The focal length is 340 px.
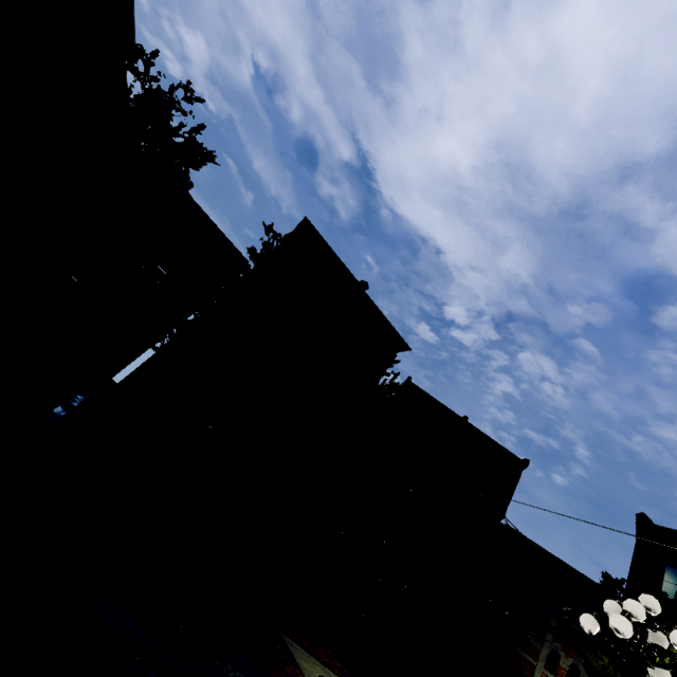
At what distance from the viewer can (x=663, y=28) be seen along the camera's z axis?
257 feet

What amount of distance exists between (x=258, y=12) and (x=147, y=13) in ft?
79.8

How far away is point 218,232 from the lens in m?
18.9

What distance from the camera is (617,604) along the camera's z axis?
5.10 meters

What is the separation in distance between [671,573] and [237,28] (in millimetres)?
114179

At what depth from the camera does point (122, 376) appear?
78.1 metres

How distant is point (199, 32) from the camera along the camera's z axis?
256 feet

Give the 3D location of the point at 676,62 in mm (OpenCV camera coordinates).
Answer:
(79438, -64769, 79562)

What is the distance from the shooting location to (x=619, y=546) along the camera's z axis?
79.4 metres

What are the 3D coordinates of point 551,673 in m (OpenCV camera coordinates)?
(11.42, 17.94, 18.14)

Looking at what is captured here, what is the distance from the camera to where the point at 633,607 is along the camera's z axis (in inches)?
183

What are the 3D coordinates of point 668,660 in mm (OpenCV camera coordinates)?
(14328, 14006, 14719)

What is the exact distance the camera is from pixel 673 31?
3076 inches

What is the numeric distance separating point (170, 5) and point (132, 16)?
8245cm

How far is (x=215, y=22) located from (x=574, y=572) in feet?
371

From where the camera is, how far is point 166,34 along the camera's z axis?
3000 inches
